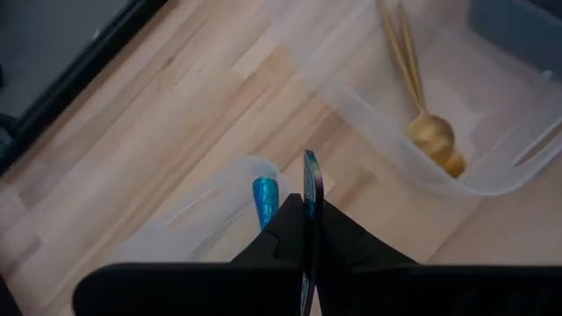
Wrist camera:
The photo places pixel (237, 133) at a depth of 27.1 cm.
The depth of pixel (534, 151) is 22.0 cm.
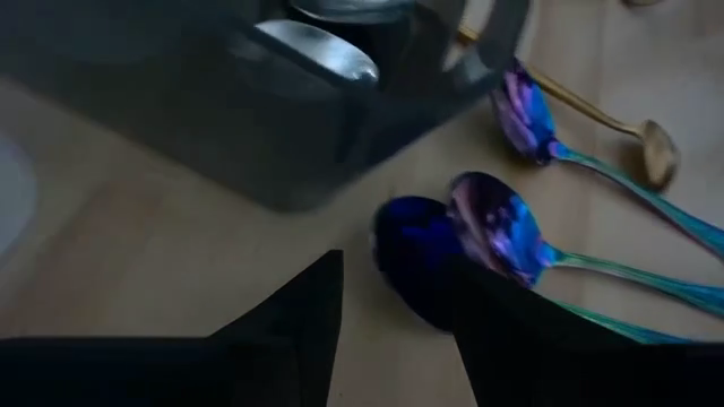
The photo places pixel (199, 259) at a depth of 11.0 cm.
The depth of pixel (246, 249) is 11.5 cm.
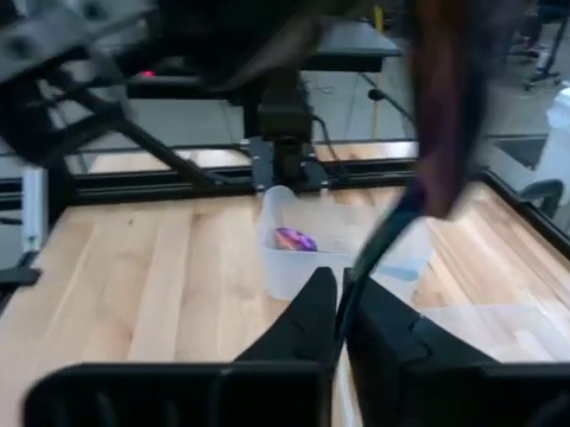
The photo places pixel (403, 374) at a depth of 5.8 cm.
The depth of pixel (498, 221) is 61.4 cm.
